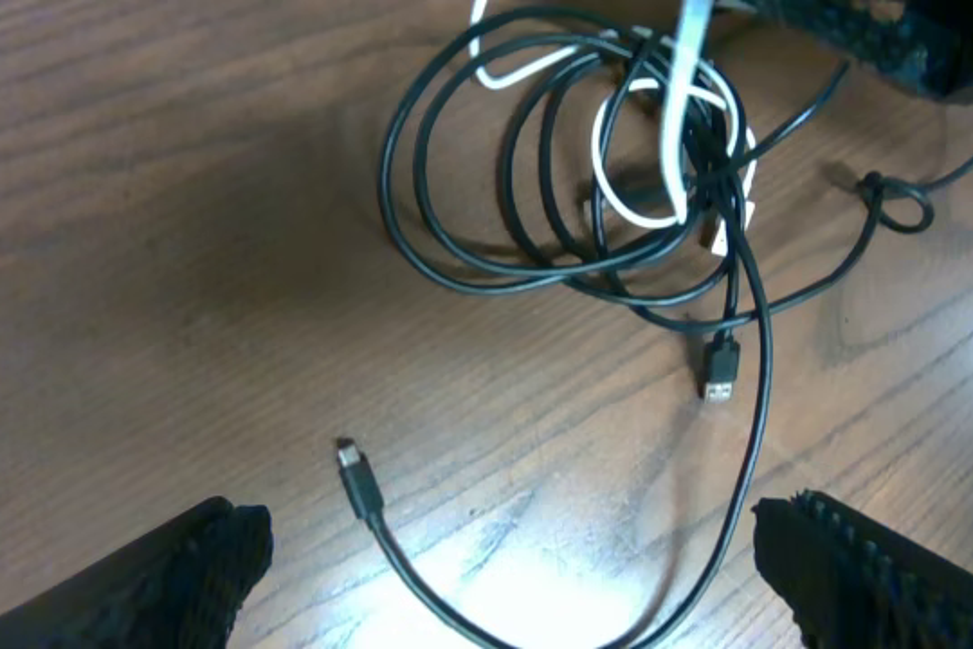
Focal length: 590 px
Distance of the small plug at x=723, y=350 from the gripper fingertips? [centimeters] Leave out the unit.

19.1

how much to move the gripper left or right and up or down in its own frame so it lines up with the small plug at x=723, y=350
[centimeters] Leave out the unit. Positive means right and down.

[9.2, 5.3]

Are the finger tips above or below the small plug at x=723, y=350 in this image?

below

